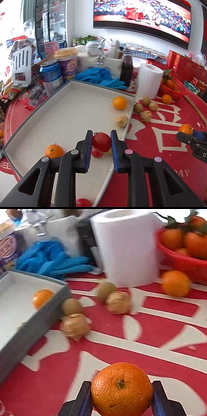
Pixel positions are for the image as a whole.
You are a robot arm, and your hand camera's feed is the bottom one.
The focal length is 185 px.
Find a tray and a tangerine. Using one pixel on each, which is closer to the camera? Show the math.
Tray: pixel (6, 361), depth ≈ 18.2 cm
Tangerine: pixel (121, 392), depth ≈ 9.0 cm
Comparison: 9.0 < 18.2
Closer to the camera: tangerine
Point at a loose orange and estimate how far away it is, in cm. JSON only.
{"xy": [176, 283], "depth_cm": 20.2}
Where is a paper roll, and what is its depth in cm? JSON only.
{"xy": [126, 247], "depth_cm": 20.6}
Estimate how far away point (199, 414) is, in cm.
13.4
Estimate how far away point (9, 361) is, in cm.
18.7
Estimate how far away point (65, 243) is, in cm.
28.1
